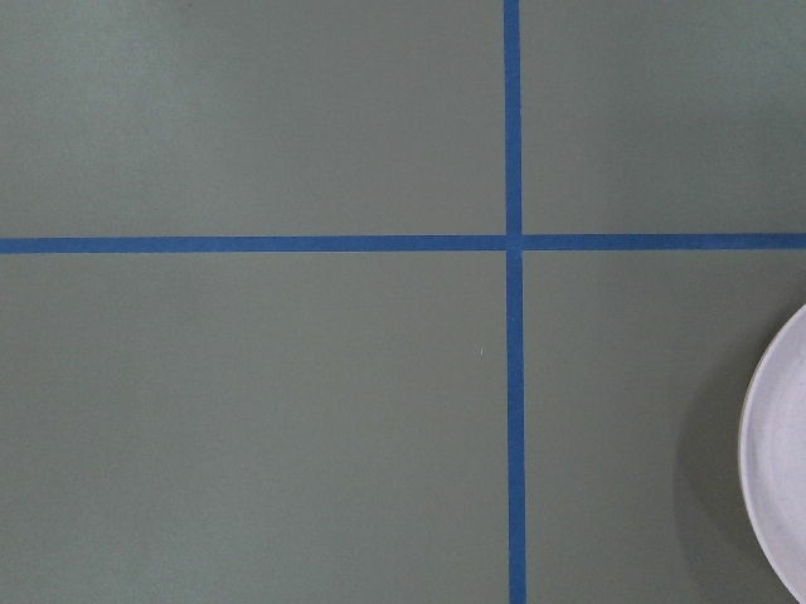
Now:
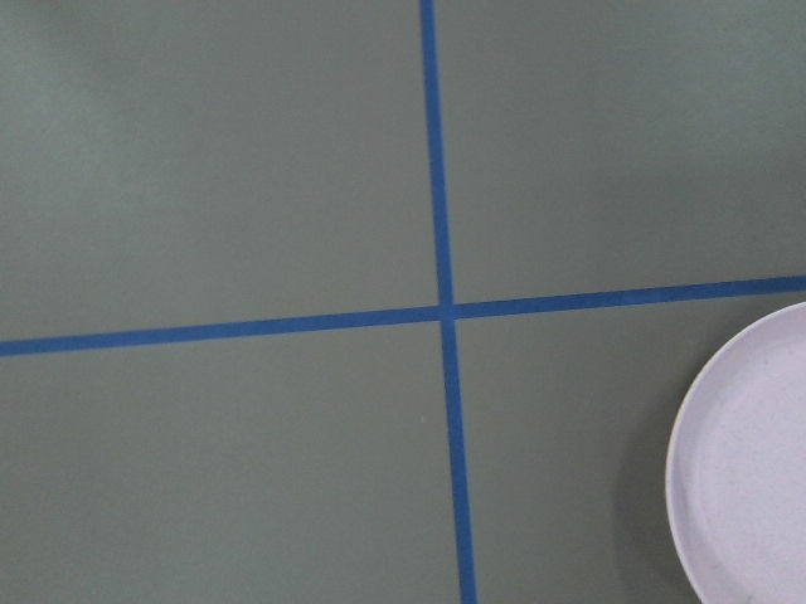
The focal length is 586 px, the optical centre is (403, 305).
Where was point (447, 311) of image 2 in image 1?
[515, 241]
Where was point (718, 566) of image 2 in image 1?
[783, 527]
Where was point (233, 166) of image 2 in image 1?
[296, 72]
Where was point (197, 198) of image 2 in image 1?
[255, 103]
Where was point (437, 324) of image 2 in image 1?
[504, 253]
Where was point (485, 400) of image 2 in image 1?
[548, 338]
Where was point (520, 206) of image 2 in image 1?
[602, 135]
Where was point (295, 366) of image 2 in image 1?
[349, 288]
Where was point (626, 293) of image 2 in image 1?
[708, 236]
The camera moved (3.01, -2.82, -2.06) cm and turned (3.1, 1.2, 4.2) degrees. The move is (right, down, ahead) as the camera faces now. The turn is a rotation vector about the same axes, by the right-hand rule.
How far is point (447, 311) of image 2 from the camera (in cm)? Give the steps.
Match in image 1: (515, 241)
Lens distortion: small
Without the rotation = (515, 241) rotated by (-3.1, -1.2, -4.2) degrees = (498, 266)
Parallax in x = 498 - 447 = 51 px
Pixels from centre = 498 - 403 = 95 px
Depth = (focal length · move right - pixels from centre · move ahead) / parallax = (586 · 3.01 - 95 · (-2.06)) / 51 = (1763.86 - (-195.7)) / 51 = 1959.56 / 51 = 38.4 cm
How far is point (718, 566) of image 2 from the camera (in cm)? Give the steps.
Match in image 1: (783, 527)
Lens distortion: small
Without the rotation = (783, 527) rotated by (-3.1, -1.2, -4.2) degrees = (790, 532)
Parallax in x = 790 - 718 = 72 px
Pixels from centre = 790 - 403 = 387 px
Depth = (focal length · move right - pixels from centre · move ahead) / parallax = (586 · 3.01 - 387 · (-2.06)) / 72 = (1763.86 - (-797.22)) / 72 = 2561.08 / 72 = 35.6 cm
